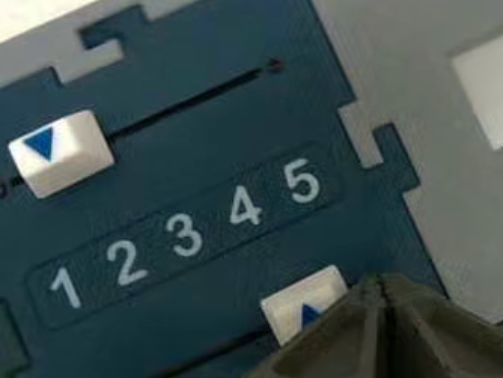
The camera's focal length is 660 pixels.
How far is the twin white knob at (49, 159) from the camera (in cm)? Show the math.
True span: about 1.9 cm
Endpoints: (20, 173), (102, 135)
Span in the image = sqrt((102 - 20)^2 + (173 - 135)^2) = 90 px
Distance = focal length * true span / span in the image = 660 * 1.9 / 90 = 13.9 cm
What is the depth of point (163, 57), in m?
0.153
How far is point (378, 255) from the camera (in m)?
0.152
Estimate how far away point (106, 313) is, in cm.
14.9
